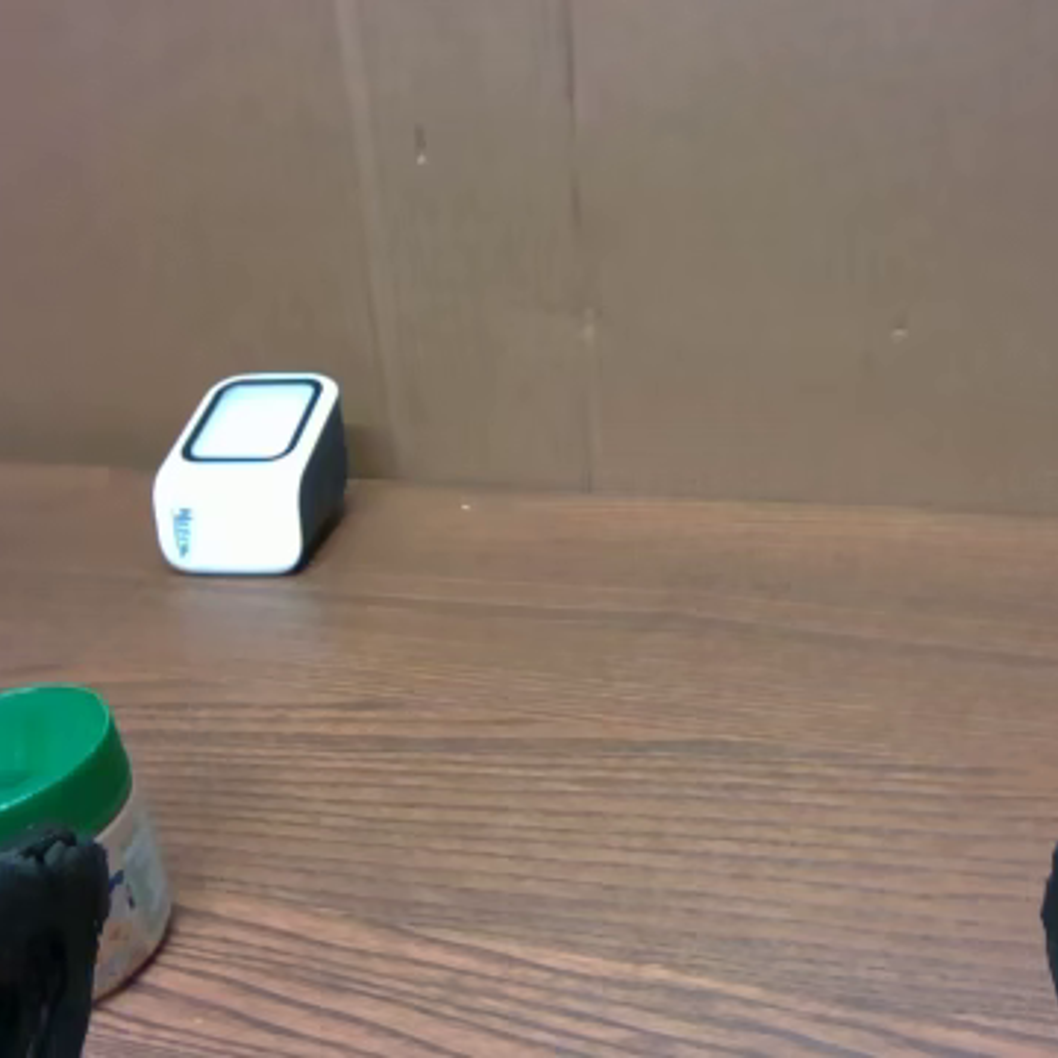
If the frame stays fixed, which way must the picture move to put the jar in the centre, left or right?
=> right
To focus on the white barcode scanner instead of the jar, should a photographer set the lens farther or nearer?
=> farther
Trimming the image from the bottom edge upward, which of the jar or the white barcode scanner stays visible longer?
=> the white barcode scanner
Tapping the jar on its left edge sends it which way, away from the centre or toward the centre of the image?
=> toward the centre
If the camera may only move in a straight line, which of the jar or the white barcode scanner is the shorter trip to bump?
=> the jar
